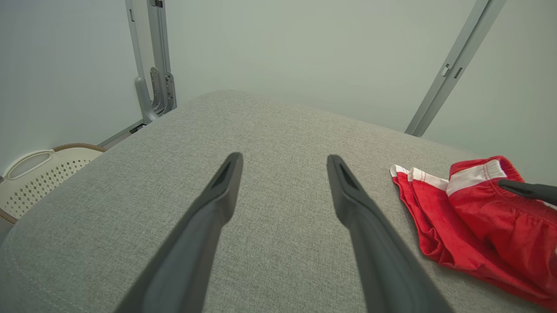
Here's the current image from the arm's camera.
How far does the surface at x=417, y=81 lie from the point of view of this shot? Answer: roughly 0.641 m
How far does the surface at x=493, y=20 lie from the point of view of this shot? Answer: roughly 0.514 m
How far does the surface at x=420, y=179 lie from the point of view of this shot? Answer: roughly 0.283 m
